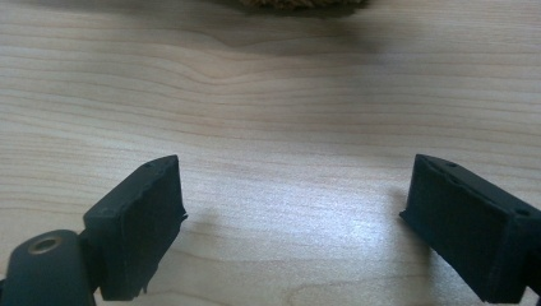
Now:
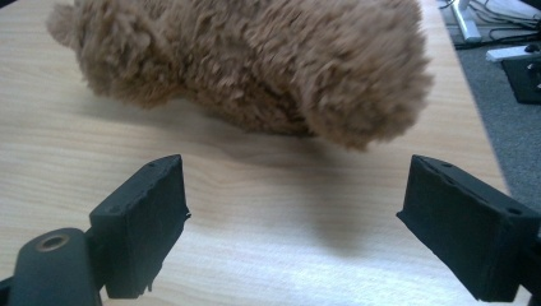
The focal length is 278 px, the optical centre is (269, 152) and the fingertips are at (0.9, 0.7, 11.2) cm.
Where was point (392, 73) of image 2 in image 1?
out of view
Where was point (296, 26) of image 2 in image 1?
out of view
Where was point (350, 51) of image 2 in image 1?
out of view
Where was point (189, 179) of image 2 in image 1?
[167, 75]
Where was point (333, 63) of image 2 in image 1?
out of view
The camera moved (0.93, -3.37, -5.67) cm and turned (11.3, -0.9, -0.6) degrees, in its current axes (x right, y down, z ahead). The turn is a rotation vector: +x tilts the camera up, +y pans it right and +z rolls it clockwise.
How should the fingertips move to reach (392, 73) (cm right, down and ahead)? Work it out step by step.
In image 1: out of view, so can't triangulate
Depth: about 13.8 cm
Right of the camera = (x - centre x) * depth / focal length = (392 - 269) * 13.8 / 278 = 6.1 cm
Down from the camera = (y - centre y) * depth / focal length = (73 - 152) * 13.8 / 278 = -3.9 cm
From the fingertips = (right, down, depth) - fingertips = (6.1, -3.9, 13.8) - (0.9, 0.7, 11.2) = (5.2, -4.6, 2.6) cm
Between the fingers? no
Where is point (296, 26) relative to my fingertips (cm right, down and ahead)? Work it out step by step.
In image 1: out of view, so can't triangulate
Depth: about 16.2 cm
Right of the camera = (x - centre x) * depth / focal length = (296 - 269) * 16.2 / 278 = 1.6 cm
Down from the camera = (y - centre y) * depth / focal length = (26 - 152) * 16.2 / 278 = -7.3 cm
From the fingertips = (right, down, depth) - fingertips = (1.6, -7.3, 16.2) - (0.9, 0.7, 11.2) = (0.7, -8.0, 5.0) cm
Between the fingers? no
